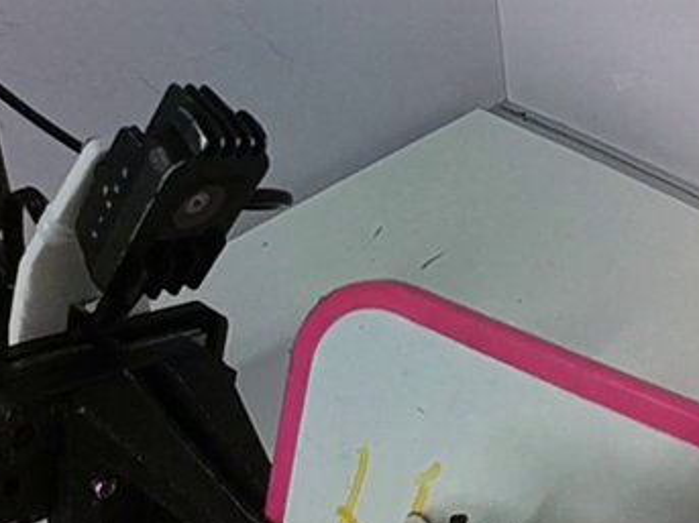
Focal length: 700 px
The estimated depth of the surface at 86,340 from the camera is 0.191 meters.
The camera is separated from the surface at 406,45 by 0.650 meters.
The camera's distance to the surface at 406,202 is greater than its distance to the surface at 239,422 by 0.414 meters.
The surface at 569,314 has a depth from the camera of 0.466 meters.
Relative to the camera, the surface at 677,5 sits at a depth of 0.493 meters.
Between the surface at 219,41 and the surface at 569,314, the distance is 0.347 meters.
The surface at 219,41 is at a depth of 0.549 meters.
